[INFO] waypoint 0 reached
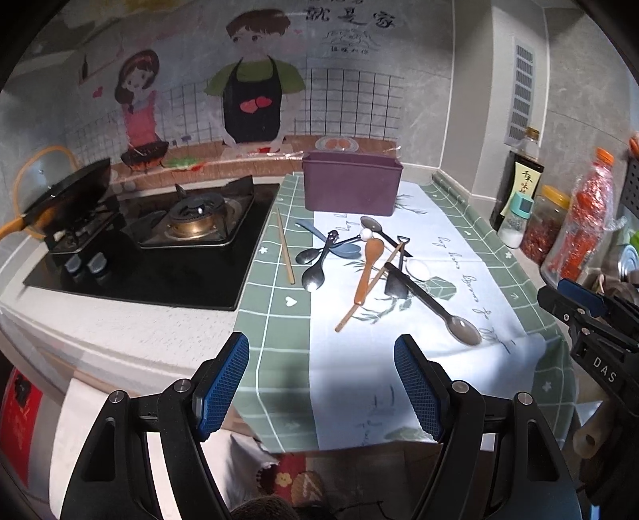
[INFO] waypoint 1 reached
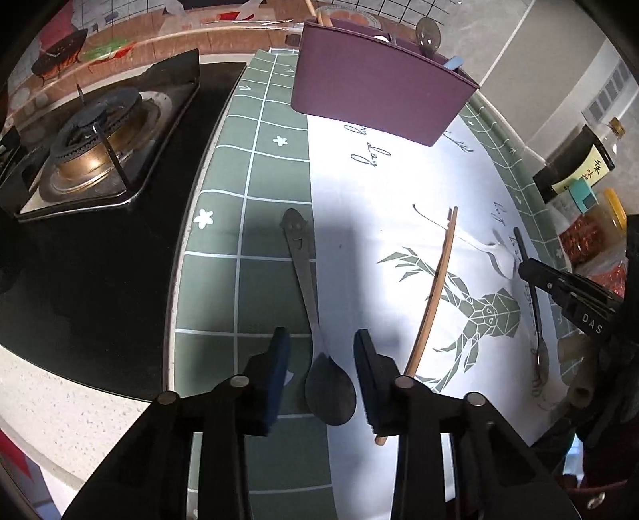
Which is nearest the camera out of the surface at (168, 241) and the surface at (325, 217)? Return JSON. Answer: {"value": "surface at (168, 241)"}
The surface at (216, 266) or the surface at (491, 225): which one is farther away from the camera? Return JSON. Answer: {"value": "surface at (491, 225)"}
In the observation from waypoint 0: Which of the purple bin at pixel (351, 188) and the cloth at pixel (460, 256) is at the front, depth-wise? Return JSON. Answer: {"value": "cloth"}
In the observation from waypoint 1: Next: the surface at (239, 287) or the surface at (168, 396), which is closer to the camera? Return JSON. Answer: {"value": "surface at (168, 396)"}
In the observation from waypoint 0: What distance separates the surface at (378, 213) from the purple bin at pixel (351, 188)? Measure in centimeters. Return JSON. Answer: {"value_cm": 7.6}
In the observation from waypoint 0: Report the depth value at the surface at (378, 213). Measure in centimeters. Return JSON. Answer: {"value_cm": 47.9}
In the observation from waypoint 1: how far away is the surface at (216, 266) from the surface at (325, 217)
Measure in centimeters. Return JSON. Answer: {"value_cm": 8.3}
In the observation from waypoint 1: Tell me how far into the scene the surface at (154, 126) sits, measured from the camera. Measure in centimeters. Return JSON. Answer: {"value_cm": 16.9}
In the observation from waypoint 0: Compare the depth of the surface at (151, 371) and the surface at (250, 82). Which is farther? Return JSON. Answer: {"value": "surface at (250, 82)"}
